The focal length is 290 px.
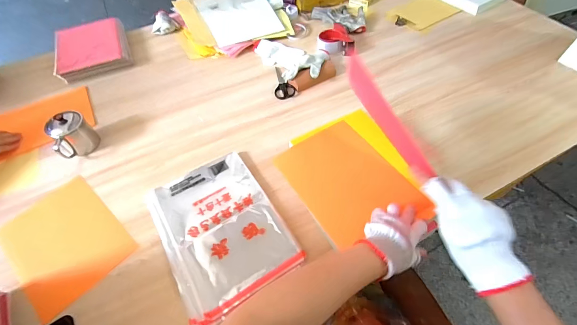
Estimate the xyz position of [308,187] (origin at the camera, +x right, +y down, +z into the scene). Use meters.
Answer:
(0.045, 0.056, 0.642)

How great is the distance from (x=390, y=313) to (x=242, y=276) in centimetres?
82.6

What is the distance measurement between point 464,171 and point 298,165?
43.5 centimetres

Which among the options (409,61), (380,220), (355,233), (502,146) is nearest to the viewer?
(380,220)

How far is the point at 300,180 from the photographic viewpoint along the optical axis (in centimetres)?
64.6

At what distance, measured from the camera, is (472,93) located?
909 millimetres

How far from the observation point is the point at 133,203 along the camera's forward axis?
2.206ft

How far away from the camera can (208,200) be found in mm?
683

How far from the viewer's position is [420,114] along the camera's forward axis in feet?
2.808

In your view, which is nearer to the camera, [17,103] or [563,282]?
[17,103]

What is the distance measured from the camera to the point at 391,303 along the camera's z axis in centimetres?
112.8

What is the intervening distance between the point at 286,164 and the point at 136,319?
1.405ft

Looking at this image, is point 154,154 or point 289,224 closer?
point 289,224

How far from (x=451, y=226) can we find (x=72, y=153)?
87.8cm

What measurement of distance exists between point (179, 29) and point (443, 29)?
103.4cm

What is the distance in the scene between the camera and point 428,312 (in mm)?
905

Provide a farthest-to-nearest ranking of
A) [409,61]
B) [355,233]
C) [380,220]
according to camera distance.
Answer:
1. [409,61]
2. [355,233]
3. [380,220]

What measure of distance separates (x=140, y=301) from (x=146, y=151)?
1.298 feet

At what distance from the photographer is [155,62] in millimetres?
1034

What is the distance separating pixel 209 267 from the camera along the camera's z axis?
1.928ft

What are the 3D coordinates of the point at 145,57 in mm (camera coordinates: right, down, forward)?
(-519, -383, 1040)

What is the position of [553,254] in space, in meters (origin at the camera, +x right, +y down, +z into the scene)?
(1.301, 0.449, 1.403)

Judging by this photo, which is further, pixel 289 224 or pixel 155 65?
pixel 155 65
